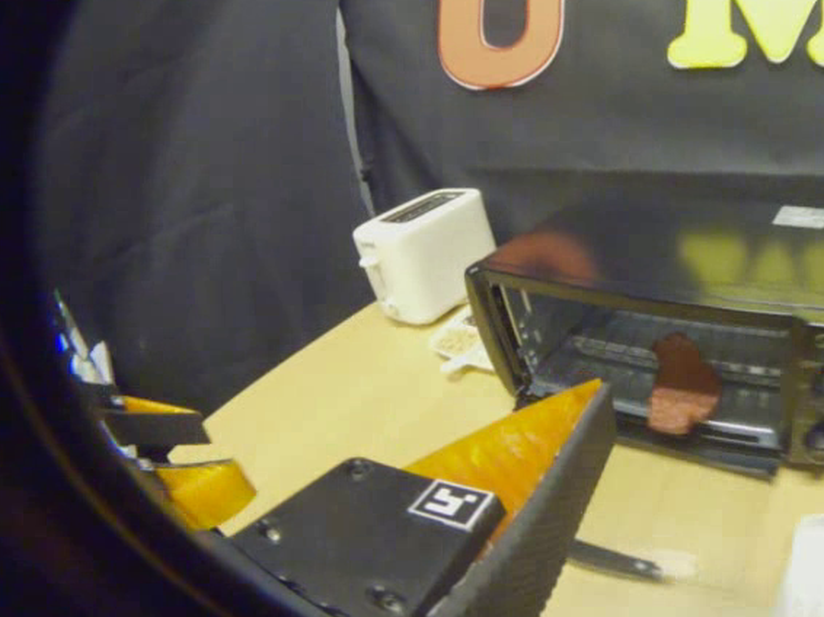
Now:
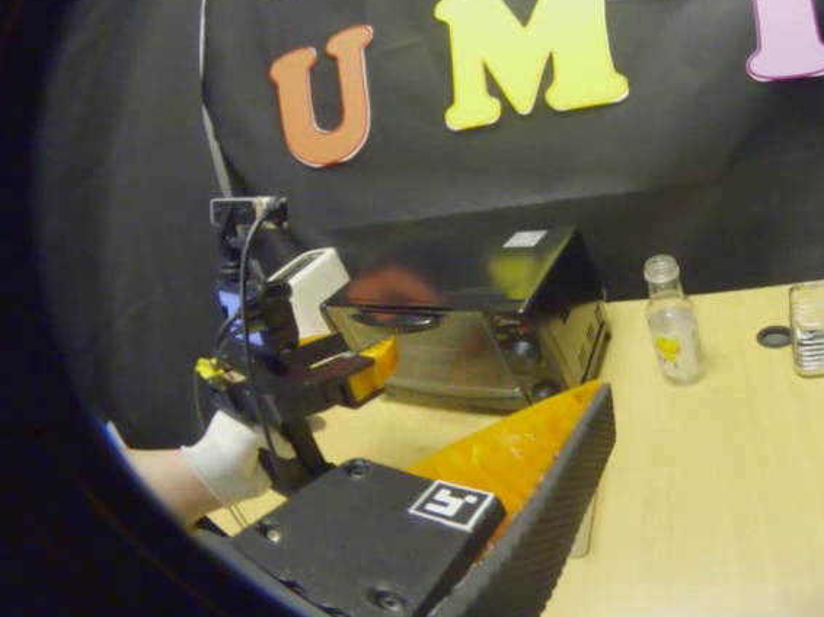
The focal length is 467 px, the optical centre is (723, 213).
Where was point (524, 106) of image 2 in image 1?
[778, 53]
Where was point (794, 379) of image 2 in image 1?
out of view
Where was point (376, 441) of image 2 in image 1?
hidden
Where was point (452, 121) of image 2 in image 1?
[676, 56]
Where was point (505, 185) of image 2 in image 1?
[733, 146]
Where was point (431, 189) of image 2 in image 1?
[629, 138]
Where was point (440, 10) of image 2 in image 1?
out of view
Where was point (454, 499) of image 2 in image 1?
on the gripper
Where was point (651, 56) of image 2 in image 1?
out of view
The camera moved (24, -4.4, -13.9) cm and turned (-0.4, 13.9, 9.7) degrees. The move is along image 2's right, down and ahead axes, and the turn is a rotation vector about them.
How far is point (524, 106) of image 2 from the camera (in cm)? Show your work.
In image 1: (778, 53)
Lens distortion: too large to triangulate
Estimated depth ≈ 76.0 cm
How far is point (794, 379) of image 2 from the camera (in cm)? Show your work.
In image 1: out of view, so can't triangulate
Estimated depth ≈ 54.7 cm
